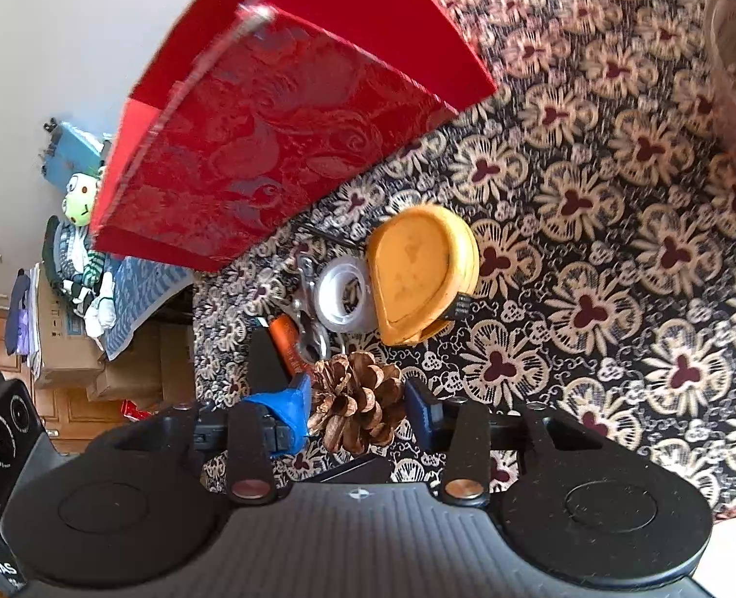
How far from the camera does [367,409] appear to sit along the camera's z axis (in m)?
0.131

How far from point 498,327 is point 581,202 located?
6.9 centimetres

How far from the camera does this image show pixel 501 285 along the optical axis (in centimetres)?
16.0

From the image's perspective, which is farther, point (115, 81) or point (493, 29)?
point (115, 81)

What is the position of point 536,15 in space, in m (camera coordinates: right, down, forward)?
(0.104, -0.172, 0.152)

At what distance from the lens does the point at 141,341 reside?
1029 millimetres

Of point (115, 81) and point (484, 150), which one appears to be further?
point (115, 81)

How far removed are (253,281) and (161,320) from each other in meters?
0.773

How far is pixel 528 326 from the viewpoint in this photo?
0.148 m

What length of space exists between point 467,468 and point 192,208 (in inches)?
8.80

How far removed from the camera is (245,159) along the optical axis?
18.6cm

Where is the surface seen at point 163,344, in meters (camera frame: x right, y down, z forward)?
(-0.693, 0.156, 1.091)

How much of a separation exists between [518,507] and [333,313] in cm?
16.4

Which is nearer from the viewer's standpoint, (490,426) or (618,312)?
(490,426)

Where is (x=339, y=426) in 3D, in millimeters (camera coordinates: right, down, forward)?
(-11, 50, 137)

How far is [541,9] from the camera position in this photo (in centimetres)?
14.9

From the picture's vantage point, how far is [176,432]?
7.1cm

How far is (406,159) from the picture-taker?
20.0cm

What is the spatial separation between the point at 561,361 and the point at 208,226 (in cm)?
23.6

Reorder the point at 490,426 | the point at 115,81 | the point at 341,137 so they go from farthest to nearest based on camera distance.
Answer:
the point at 115,81, the point at 341,137, the point at 490,426

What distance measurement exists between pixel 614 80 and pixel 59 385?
1.443m

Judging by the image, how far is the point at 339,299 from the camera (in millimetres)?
207

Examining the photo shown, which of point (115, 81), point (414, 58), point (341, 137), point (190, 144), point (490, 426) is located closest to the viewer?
point (490, 426)
